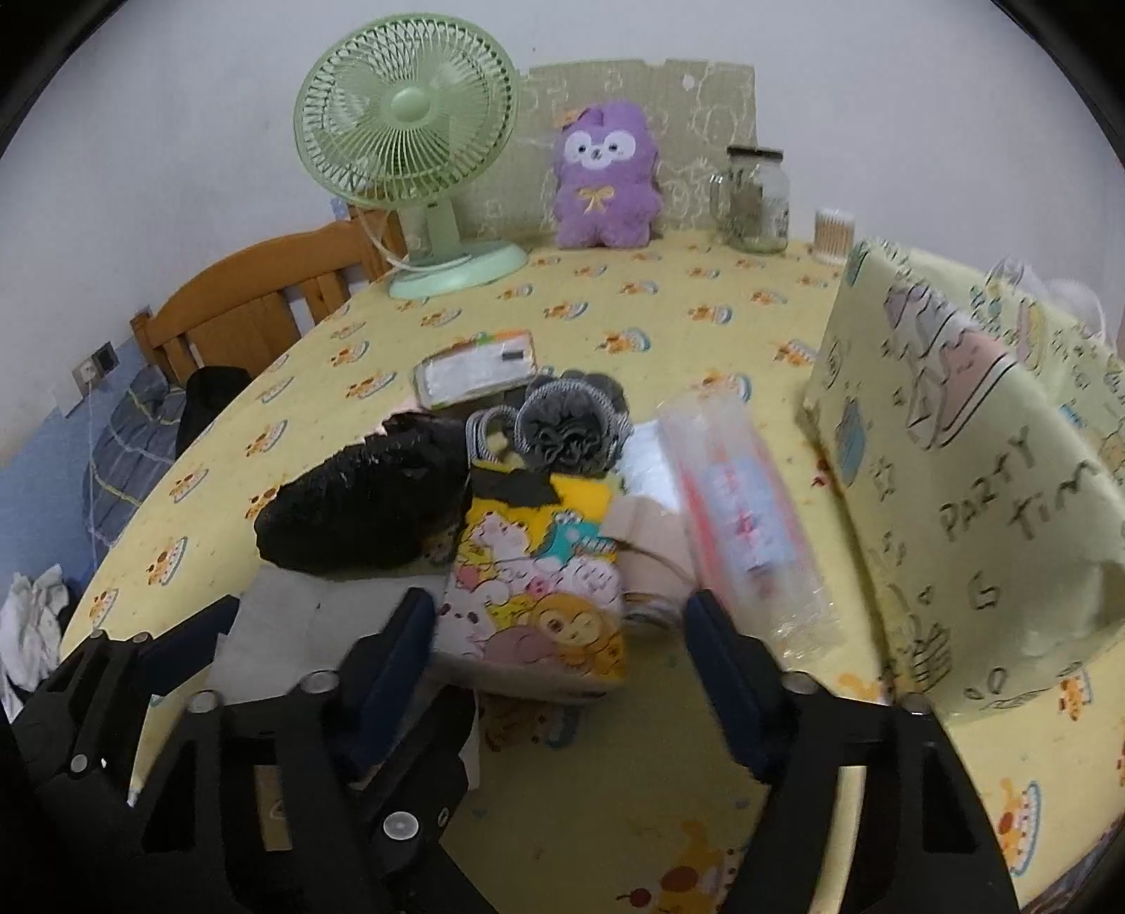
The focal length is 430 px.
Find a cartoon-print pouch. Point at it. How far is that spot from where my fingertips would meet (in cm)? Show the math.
Where the fingertips would meet: at (562, 603), depth ≈ 12.9 cm
Cartoon-print pouch: at (529, 623), depth ≈ 10.6 cm
Ahead = object depth − fingertip depth = 10.6 − 12.9 = -2.3 cm
Right of the fingertips ≈ -0.9 cm
Down from the fingertips ≈ -0.1 cm
Total distance = √(ahead² + right² + down²) = √((-2.3)² + (-0.9)² + (-0.1)²) = 2.5 cm
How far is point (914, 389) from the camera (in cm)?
9.4
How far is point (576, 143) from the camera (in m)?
0.417
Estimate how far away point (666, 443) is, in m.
0.159
